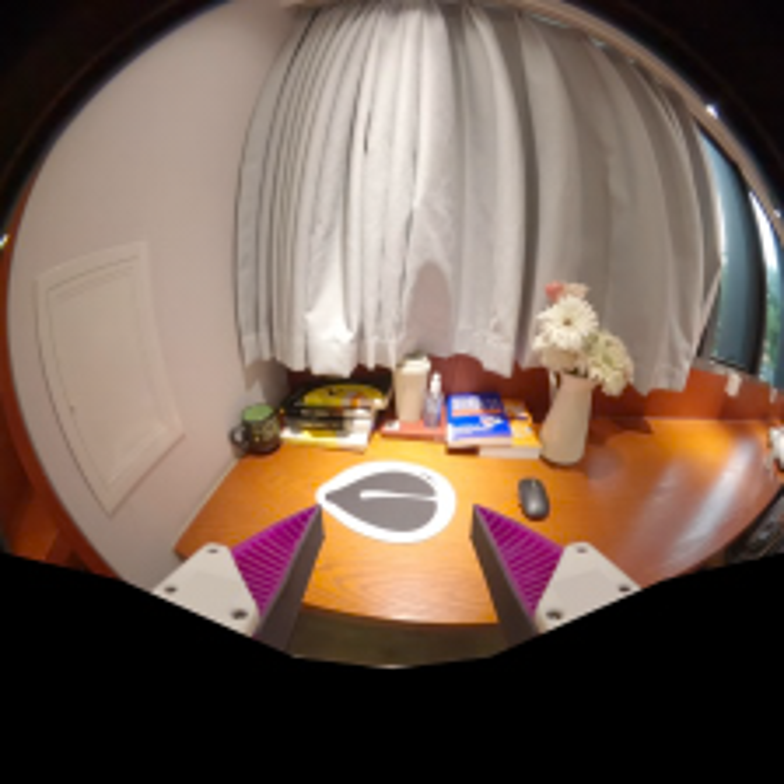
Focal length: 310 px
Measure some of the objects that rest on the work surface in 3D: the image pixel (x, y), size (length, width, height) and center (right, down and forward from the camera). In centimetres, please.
1. black computer mouse: [533, 498], [8.5, 5.3, 3.2], [26.8, 20.7, 51.8] cm

